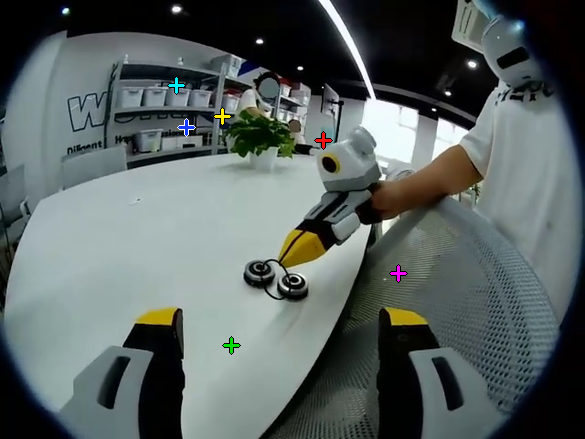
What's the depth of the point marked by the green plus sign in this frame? 0.17 m
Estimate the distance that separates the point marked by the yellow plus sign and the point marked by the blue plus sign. 0.65 m
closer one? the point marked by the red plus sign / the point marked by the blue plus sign the point marked by the red plus sign
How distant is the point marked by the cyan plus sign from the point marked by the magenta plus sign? 3.27 m
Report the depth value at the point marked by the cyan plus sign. 1.97 m
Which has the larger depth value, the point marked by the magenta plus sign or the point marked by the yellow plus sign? the point marked by the yellow plus sign
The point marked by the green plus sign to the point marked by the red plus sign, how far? 2.29 m
